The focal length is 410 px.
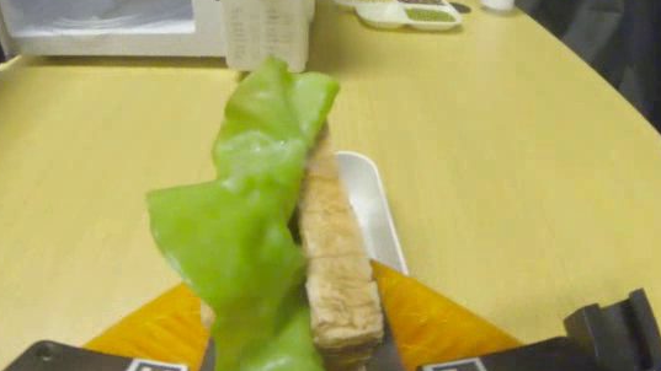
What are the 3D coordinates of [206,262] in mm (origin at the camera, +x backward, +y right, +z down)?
(-89, -28, 22)

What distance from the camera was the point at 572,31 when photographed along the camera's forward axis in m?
0.746

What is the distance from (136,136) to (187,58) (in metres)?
0.156

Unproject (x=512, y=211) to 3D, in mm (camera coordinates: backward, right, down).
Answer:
(-276, 136, 29)

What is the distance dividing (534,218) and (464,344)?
0.213 meters

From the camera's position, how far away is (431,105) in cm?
37.7

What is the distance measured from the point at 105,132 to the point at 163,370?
0.309 metres

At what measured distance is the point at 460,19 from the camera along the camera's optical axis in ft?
1.666

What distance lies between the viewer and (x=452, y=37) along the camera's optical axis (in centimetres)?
49.5

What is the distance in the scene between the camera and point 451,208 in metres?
0.280

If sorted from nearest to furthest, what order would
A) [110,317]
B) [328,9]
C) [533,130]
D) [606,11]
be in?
[110,317], [533,130], [328,9], [606,11]

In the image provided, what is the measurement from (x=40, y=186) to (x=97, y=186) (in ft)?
0.189

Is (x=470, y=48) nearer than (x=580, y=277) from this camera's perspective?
No

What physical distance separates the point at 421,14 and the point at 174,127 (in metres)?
0.408

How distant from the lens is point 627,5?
2.060 feet

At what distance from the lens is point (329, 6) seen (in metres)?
0.551

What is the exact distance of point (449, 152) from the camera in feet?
1.060

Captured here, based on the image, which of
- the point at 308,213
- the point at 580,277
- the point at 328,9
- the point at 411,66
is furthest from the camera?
the point at 328,9

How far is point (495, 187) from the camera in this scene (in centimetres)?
29.4

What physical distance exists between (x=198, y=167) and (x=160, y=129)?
0.068 m

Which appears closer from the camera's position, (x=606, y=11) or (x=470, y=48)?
(x=470, y=48)

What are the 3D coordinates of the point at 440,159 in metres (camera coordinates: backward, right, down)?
(-0.318, 0.091, -0.022)
